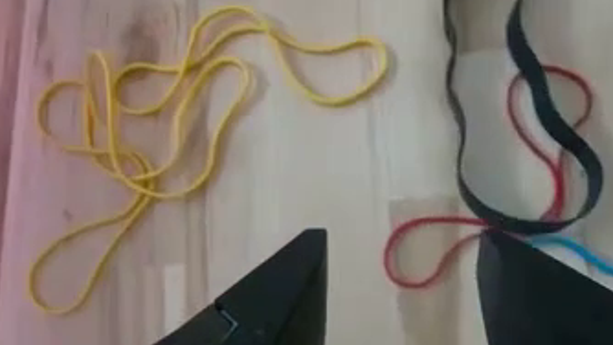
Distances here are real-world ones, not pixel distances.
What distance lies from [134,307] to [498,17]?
22.2 cm

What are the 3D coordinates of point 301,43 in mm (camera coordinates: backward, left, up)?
(-301, 2, 65)

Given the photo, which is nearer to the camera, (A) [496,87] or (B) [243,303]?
(B) [243,303]

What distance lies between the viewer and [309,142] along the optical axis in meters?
0.286

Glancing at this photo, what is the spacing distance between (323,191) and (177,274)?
0.251 ft

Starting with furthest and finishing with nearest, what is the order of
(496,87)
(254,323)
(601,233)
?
(496,87), (601,233), (254,323)

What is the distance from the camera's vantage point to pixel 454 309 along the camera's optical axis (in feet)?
0.834

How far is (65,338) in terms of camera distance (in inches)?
10.89

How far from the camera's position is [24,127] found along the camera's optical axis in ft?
1.019

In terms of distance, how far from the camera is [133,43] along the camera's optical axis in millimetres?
316

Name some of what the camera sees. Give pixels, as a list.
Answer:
- black band [514, 79]

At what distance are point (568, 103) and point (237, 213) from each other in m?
0.165

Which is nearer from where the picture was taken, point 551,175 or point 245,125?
point 551,175

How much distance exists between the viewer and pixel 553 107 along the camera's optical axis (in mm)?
260

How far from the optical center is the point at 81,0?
32.8 cm

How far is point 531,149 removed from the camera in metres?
0.268

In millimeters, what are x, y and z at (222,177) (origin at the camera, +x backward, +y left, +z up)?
(-288, 39, -2)

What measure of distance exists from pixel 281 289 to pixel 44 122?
0.265 m
